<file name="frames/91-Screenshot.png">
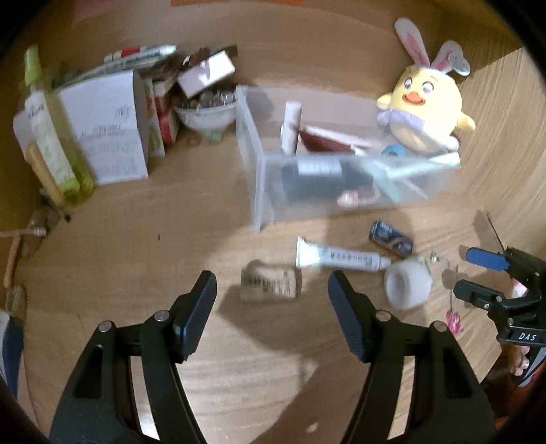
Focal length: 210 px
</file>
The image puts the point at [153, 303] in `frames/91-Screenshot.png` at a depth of 13.5 centimeters.
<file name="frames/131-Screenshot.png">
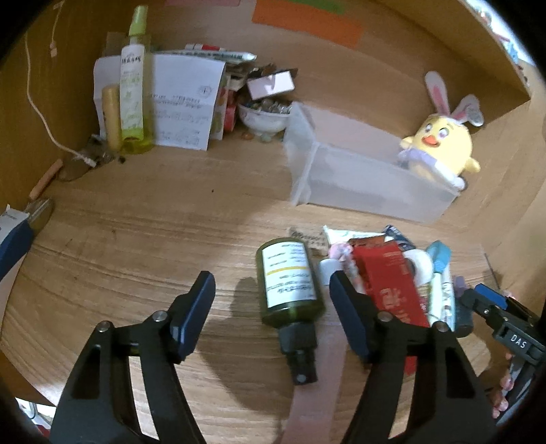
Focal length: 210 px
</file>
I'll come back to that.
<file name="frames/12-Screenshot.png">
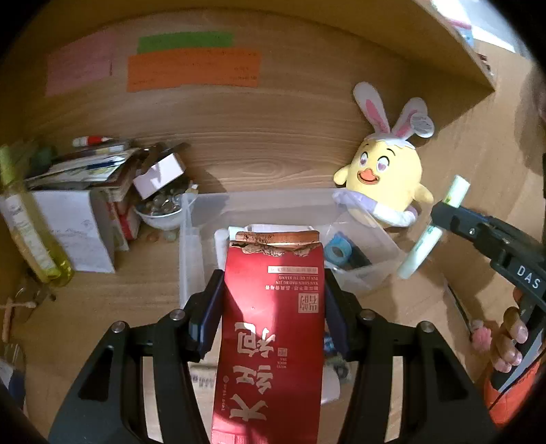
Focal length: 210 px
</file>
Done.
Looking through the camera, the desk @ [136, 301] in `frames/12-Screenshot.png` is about 21.1 centimeters away.
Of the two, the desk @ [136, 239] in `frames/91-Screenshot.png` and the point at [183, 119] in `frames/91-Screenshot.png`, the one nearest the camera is the desk @ [136, 239] in `frames/91-Screenshot.png`.
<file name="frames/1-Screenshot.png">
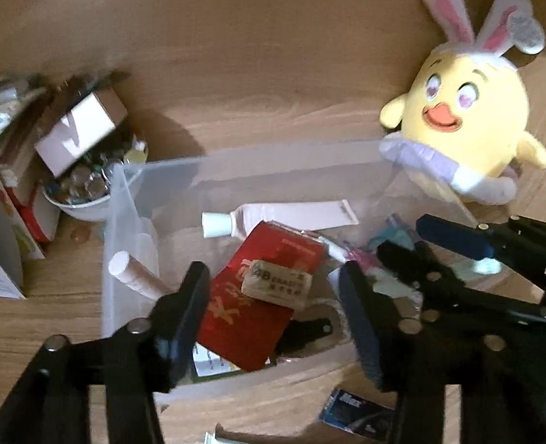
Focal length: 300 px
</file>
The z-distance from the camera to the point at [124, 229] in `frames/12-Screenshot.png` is 25.1 centimeters.
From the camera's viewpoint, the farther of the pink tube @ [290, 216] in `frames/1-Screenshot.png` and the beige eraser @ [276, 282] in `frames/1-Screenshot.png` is the pink tube.
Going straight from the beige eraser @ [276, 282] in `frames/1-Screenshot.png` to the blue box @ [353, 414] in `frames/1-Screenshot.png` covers 10.8 centimeters.
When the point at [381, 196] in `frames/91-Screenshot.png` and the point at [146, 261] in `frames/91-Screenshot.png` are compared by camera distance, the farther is the point at [381, 196] in `frames/91-Screenshot.png`.
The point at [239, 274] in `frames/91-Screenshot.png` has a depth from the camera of 16.0 centimeters.
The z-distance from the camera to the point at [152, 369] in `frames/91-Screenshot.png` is 4.3 centimeters.
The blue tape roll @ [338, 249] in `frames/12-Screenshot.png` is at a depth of 28.6 centimeters.
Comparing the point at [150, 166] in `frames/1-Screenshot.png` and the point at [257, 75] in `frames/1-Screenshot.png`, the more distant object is the point at [257, 75] in `frames/1-Screenshot.png`.
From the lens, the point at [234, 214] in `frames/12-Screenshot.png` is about 30.7 centimeters away.
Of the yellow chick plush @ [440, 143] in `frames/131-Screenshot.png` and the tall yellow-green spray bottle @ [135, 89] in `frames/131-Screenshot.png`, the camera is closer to the tall yellow-green spray bottle.
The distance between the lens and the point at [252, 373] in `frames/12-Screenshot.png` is 8.2 centimeters.
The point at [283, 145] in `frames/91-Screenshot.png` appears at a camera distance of 19.6 centimeters.
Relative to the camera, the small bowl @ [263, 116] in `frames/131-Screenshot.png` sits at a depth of 30.1 centimeters.
